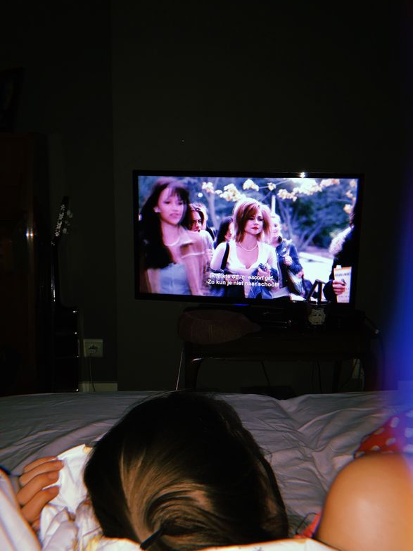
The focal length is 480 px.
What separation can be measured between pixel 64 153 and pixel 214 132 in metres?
0.83

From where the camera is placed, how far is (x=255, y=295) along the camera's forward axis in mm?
2394

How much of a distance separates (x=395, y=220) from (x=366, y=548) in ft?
6.79

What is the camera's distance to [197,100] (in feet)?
7.80

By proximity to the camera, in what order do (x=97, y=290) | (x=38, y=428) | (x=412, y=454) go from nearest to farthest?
(x=412, y=454) → (x=38, y=428) → (x=97, y=290)

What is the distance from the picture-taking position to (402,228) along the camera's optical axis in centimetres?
246

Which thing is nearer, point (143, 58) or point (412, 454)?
point (412, 454)

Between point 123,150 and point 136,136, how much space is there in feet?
0.31

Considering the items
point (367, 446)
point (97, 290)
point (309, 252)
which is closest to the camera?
point (367, 446)

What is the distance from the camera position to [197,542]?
24.6 inches

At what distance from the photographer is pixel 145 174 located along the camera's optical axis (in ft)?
7.71

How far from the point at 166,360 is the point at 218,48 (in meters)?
1.58

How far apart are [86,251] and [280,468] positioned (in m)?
1.91

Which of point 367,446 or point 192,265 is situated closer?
point 367,446

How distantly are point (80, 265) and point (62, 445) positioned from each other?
65.9 inches

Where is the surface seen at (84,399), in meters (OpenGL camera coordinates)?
(-0.36, -0.37, -1.42)

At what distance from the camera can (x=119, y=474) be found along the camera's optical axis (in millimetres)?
646

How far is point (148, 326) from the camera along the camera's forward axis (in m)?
2.56

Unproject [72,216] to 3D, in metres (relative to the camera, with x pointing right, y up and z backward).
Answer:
(-0.73, 0.32, -2.67)

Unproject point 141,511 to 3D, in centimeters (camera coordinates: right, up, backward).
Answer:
(-9, -31, -63)

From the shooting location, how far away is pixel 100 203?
8.78 feet

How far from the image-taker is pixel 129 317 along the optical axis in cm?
255
